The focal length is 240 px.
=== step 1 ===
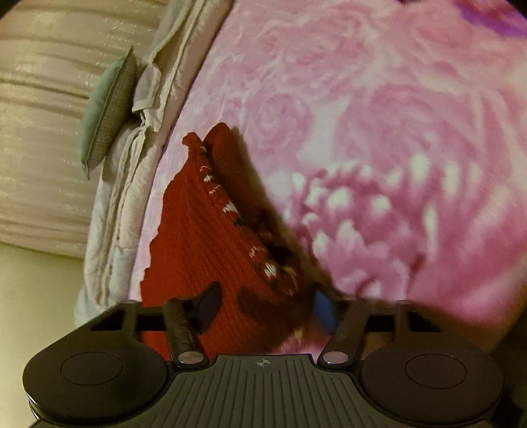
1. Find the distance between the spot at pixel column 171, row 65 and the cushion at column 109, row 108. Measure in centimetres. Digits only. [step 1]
22.3
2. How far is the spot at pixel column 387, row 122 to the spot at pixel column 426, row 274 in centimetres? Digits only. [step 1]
9.5
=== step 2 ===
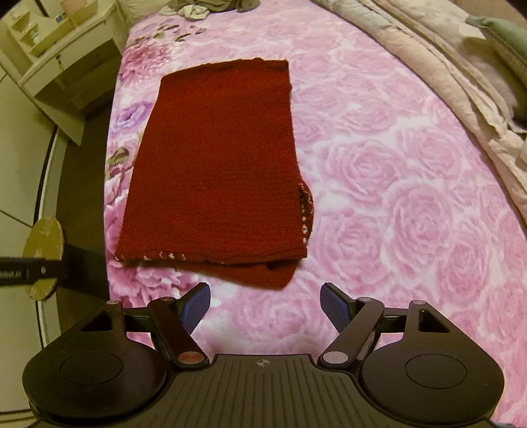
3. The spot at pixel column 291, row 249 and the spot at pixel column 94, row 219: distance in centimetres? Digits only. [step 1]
82.9
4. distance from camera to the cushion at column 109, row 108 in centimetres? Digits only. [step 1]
56.2
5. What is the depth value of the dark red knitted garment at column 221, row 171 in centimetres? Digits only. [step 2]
32.5
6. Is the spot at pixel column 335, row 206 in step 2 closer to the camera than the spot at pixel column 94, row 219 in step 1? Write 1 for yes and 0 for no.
1
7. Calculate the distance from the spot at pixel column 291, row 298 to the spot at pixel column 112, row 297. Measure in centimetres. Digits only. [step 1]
92.7
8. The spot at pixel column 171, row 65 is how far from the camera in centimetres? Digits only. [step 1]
54.0
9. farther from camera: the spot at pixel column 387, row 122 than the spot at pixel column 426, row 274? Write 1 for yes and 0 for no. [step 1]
1
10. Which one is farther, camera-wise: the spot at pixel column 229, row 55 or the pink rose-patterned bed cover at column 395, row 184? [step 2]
spot at pixel column 229, row 55
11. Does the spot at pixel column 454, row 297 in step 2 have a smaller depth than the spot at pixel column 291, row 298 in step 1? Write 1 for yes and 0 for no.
0
